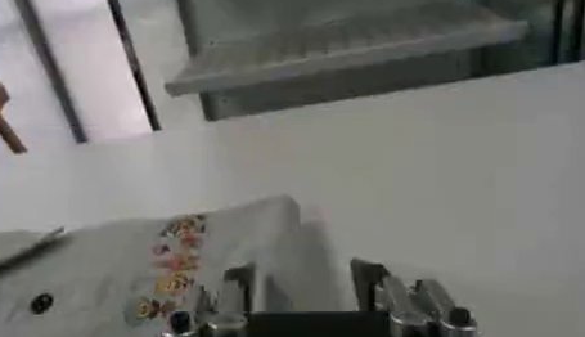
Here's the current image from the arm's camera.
- nearer to lens (point <39, 318> / point <396, 225>): Point <39, 318>
- sensor-to-point <535, 109> distance: 0.433 meters
- distance from point <396, 225> to point <163, 158>: 0.300 meters
